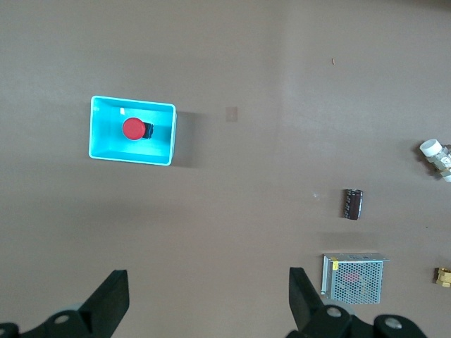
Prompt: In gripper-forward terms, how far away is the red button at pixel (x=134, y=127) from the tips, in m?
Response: 0.312

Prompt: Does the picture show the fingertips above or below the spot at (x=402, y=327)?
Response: above

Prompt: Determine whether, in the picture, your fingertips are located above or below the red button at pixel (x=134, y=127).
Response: below

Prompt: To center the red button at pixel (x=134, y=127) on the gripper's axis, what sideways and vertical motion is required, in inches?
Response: 5.9 left, then 4.4 up

